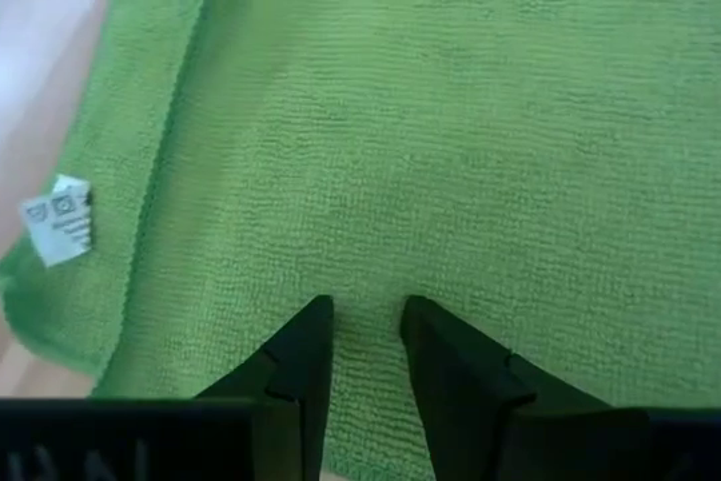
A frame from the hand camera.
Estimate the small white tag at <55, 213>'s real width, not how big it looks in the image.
approx. 1.9 cm
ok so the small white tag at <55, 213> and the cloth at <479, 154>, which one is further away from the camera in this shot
the small white tag
